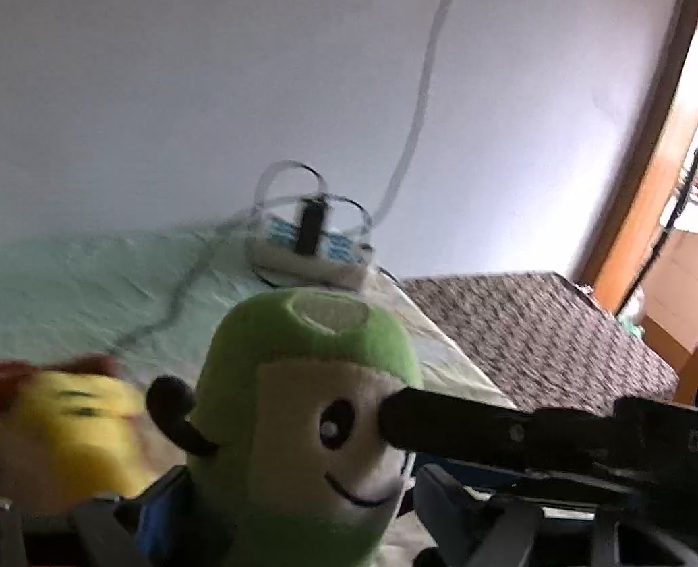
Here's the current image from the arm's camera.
Which is closest to the camera between the spot at (560, 176) and the spot at (225, 448)? Format: JSON
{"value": "spot at (225, 448)"}

What's farther from the viewpoint: the spot at (3, 202) or the spot at (200, 471)? Format: JSON
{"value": "spot at (3, 202)"}

What's the range from the camera to the spot at (185, 125)? Use inches. Format: JSON
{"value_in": 24.8}

which one closer to camera, the spot at (217, 428) or the spot at (666, 134)? Format: JSON
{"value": "spot at (217, 428)"}

